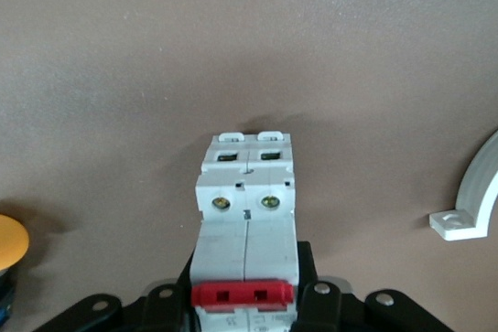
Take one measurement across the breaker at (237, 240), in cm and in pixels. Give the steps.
Actual size ≈ 3.4 cm
Opposite edges: (198, 241), (296, 239)
Apparent size = √((296 − 198)² + (241 − 239)²) = 98 px
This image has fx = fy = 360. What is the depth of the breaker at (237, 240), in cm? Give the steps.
Distance = focal length × actual size ÷ apparent size = 360 × 3.4 ÷ 98 = 12.5 cm
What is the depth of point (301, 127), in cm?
18.0
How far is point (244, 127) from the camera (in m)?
0.18
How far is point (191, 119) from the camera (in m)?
0.18
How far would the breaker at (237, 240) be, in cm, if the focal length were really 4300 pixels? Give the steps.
Distance = focal length × actual size ÷ apparent size = 4300 × 3.4 ÷ 98 = 149.2 cm
